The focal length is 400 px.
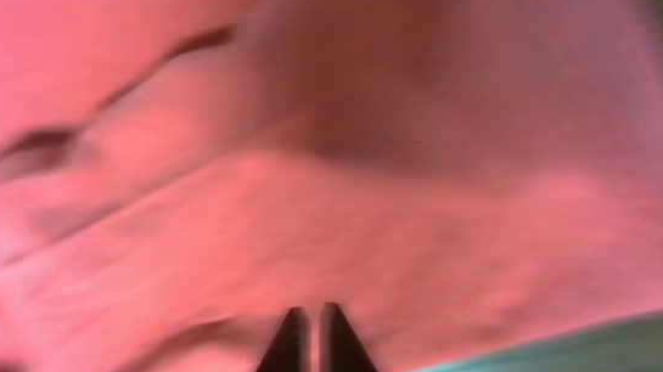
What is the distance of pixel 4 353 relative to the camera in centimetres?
17.6

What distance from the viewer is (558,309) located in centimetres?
15.4

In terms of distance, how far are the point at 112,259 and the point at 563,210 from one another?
0.18 metres

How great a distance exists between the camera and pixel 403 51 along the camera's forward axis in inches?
5.42

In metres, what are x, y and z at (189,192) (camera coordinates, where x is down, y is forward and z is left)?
(0.003, 0.153, 0.056)

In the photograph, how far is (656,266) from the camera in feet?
0.49

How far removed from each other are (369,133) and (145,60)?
0.09m

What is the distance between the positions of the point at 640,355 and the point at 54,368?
251 millimetres

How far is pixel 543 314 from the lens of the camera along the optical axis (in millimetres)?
155

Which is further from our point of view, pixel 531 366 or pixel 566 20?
pixel 531 366

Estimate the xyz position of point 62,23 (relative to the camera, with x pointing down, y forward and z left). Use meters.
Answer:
(-0.061, 0.142, 0.100)

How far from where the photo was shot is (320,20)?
0.449 feet

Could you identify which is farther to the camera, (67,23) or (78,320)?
(78,320)

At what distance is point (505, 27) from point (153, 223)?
5.85 inches

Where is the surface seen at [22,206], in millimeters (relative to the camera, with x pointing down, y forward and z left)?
(8, 159, 131)

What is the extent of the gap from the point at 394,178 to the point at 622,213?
82 millimetres

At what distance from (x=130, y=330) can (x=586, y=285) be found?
0.19m

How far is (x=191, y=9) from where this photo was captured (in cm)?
13.8

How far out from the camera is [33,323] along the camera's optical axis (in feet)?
0.56

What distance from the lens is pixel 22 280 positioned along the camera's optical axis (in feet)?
0.55

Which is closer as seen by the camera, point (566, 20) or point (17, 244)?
point (566, 20)
